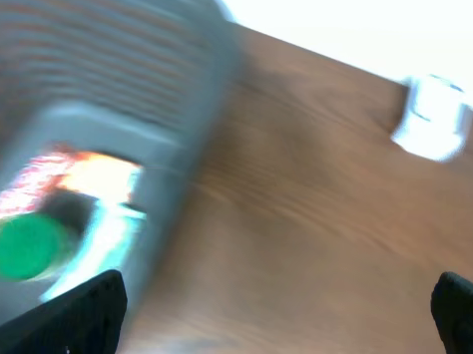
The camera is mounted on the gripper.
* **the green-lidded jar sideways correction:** 24.9cm to the left
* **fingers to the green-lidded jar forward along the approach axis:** 18.7cm
